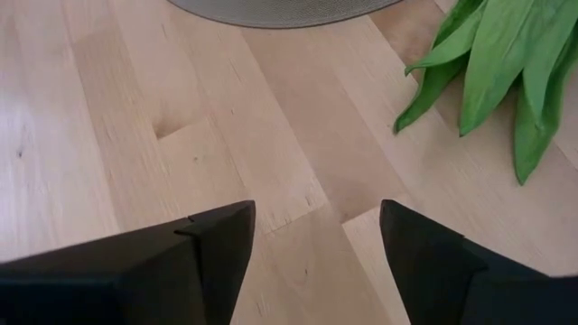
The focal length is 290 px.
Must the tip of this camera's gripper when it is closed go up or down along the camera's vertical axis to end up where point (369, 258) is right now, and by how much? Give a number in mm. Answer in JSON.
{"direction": "down", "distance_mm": 40}

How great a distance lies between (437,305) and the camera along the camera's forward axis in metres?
0.068

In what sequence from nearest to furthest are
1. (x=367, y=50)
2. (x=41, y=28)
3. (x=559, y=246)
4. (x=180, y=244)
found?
(x=180, y=244)
(x=559, y=246)
(x=367, y=50)
(x=41, y=28)

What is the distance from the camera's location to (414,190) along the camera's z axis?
18.6 cm

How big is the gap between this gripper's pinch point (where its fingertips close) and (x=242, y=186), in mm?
101

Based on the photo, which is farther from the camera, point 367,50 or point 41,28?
point 41,28

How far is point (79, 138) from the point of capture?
0.228m

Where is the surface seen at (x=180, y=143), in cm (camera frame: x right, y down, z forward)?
(-8.0, -1.3, 21.6)

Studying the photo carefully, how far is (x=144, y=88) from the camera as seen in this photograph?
0.234 m

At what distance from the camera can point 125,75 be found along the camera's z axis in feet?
0.789

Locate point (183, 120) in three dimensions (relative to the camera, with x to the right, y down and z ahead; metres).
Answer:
(-0.079, -0.031, 0.221)

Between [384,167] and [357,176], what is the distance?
0.061ft

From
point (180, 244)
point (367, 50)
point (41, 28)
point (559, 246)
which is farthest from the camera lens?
point (41, 28)

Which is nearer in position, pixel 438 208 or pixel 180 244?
pixel 180 244

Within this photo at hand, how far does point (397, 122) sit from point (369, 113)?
20 millimetres

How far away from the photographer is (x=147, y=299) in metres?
0.045

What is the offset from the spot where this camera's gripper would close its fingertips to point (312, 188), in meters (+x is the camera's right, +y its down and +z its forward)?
(0.005, -0.001, 0.086)

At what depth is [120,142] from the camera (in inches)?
8.76

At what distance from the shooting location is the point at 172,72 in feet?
0.771

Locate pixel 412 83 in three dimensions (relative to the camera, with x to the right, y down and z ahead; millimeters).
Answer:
(88, -56, 207)

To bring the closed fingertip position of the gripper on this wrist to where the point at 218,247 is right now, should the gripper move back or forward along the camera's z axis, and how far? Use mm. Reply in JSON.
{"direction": "back", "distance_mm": 34}

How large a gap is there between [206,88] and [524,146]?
0.218 meters

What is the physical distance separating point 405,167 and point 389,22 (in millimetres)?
116

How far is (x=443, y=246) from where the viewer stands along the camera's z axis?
6.6 centimetres

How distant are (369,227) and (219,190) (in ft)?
0.335

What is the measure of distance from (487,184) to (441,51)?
0.285 feet

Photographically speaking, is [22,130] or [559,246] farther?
[22,130]
